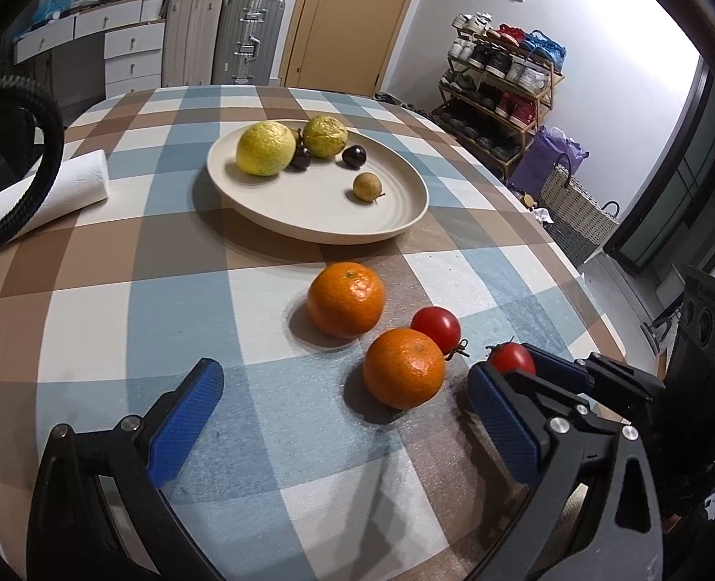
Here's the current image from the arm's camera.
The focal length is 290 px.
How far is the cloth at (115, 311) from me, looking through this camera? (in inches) Its depth is about 5.0 in.
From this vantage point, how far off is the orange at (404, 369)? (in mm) 130 mm from the camera.
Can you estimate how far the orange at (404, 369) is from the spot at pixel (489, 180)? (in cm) 41.2 cm or so.
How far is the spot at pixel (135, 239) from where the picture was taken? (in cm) I'd say 16.2 cm.
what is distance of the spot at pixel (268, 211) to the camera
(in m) 0.212 m.
